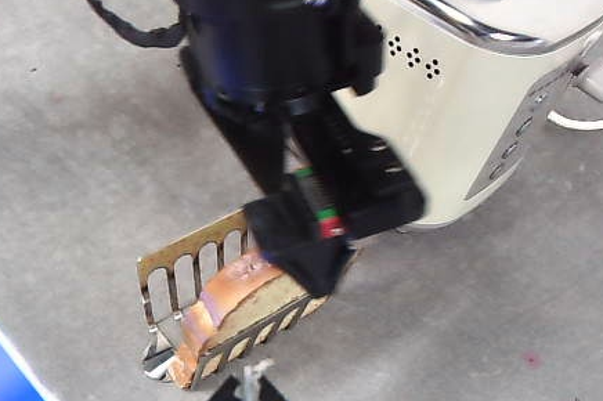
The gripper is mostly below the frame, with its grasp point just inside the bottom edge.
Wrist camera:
finger-to-rack located at (220, 291) gap = 15.4 centimetres
the toaster located at (495, 76) offset left or right of the gripper = 13.0 centimetres right
EE-frame vertical error the toaster located at (495, 76) = 4.6 centimetres up
the toaster located at (495, 76) ahead of fingertips along the approach axis = 24.0 centimetres
